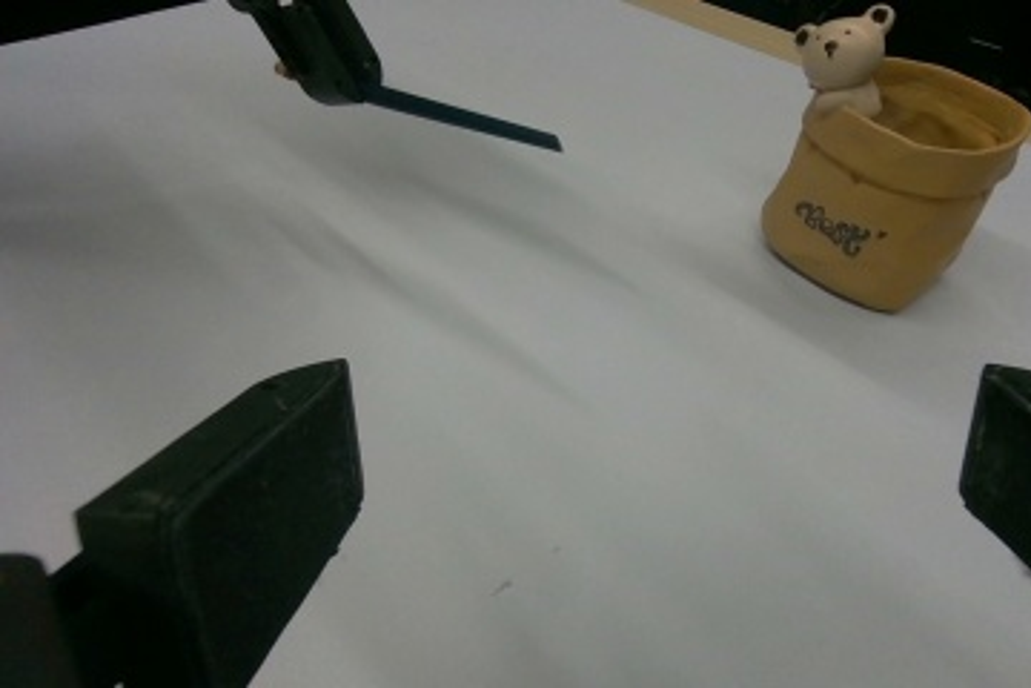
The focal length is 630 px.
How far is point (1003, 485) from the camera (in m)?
0.083
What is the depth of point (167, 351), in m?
0.241
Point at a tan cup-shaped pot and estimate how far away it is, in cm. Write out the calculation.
Pixel: (874, 204)
Endpoints: (833, 291), (943, 71)
Size in pixels = √((943 - 833)² + (291 - 71)²) = 246 px
Actual size ≈ 9.8 cm
Depth = focal length · actual size / size in pixels = 630 · 9.8 / 246 = 25.1 cm
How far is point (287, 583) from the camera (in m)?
0.069
